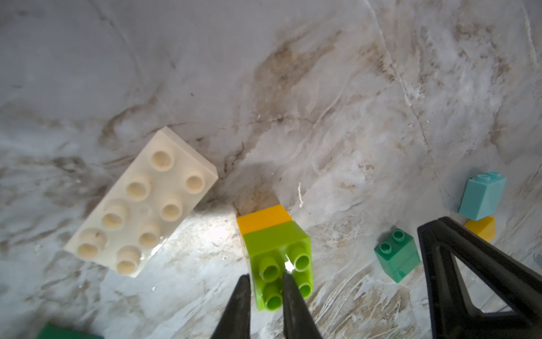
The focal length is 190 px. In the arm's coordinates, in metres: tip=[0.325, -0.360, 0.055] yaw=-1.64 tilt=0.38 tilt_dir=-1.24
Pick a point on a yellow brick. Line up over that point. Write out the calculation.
Yellow brick: pixel (264, 218)
Where the gripper would land: (268, 284)
Gap right in the picture ≈ 0.008 m, ignoring height (the point only appears left of the landing spot because of the viewpoint)
Gap up in the picture ≈ 0.020 m
Picture right, in the arm's axes = (cos(yaw), sin(yaw)) = (cos(-1.64), sin(-1.64)) = (-0.069, -0.998)
Picture up, in the arm's axes = (-sin(yaw), cos(yaw)) = (0.998, -0.069)
Move = gap right × picture right + gap up × picture up = 0.008 × (-0.069, -0.998) + 0.020 × (0.998, -0.069) = (0.019, -0.009) m
New position = tip + move = (0.325, -0.360) + (0.019, -0.009) = (0.344, -0.369) m
Distance to move = √(0.019² + (-0.009)²) = 0.021 m
Lined up before the move (within 0.02 m)? 0.021 ≥ 0.02, so no
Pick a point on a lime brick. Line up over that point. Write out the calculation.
Lime brick: pixel (278, 252)
Where the gripper would land: (268, 284)
Gap right in the picture ≈ 0.005 m
Gap up in the picture ≈ 0.017 m
Picture right, in the arm's axes = (cos(yaw), sin(yaw)) = (cos(-1.64), sin(-1.64)) = (-0.069, -0.998)
Picture up, in the arm's axes = (-sin(yaw), cos(yaw)) = (0.998, -0.069)
Move = gap right × picture right + gap up × picture up = 0.005 × (-0.069, -0.998) + 0.017 × (0.998, -0.069) = (0.017, -0.006) m
New position = tip + move = (0.325, -0.360) + (0.017, -0.006) = (0.342, -0.366) m
Distance to move = √(0.017² + (-0.006)²) = 0.018 m
Lined up before the move (within 0.02 m)? 0.018 < 0.02, so yes
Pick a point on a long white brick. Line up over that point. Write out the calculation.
Long white brick: pixel (140, 205)
Where the gripper would land: (268, 284)
Gap right in the picture ≈ -0.052 m
Gap up in the picture ≈ 0.041 m
Picture right, in the arm's axes = (cos(yaw), sin(yaw)) = (cos(-1.64), sin(-1.64)) = (-0.069, -0.998)
Picture up, in the arm's axes = (-sin(yaw), cos(yaw)) = (0.998, -0.069)
Move = gap right × picture right + gap up × picture up = -0.052 × (-0.069, -0.998) + 0.041 × (0.998, -0.069) = (0.045, 0.049) m
New position = tip + move = (0.325, -0.360) + (0.045, 0.049) = (0.370, -0.311) m
Distance to move = √(0.045² + 0.049²) = 0.067 m
Lined up before the move (within 0.02 m)? 0.067 ≥ 0.02, so no
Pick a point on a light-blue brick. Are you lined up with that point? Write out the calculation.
Light-blue brick: pixel (482, 195)
Where the gripper would land: (268, 284)
Gap right in the picture ≈ 0.232 m
Gap up in the picture ≈ 0.002 m
Picture right, in the arm's axes = (cos(yaw), sin(yaw)) = (cos(-1.64), sin(-1.64)) = (-0.069, -0.998)
Picture up, in the arm's axes = (-sin(yaw), cos(yaw)) = (0.998, -0.069)
Move = gap right × picture right + gap up × picture up = 0.232 × (-0.069, -0.998) + 0.002 × (0.998, -0.069) = (-0.014, -0.232) m
New position = tip + move = (0.325, -0.360) + (-0.014, -0.232) = (0.311, -0.592) m
Distance to move = √((-0.014)² + (-0.232)²) = 0.232 m
Lined up (within 0.02 m)? 0.232 ≥ 0.02, so no
